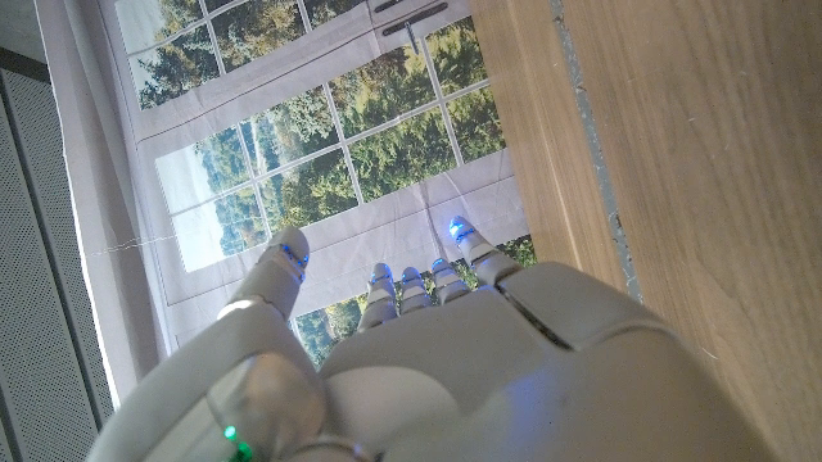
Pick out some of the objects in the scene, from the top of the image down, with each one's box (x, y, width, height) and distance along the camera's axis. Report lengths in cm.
1. printed fabric curtain: [37, 0, 495, 397]; 59.4 cm
2. brown wooden panel: [473, 1, 152, 290]; 34.8 cm

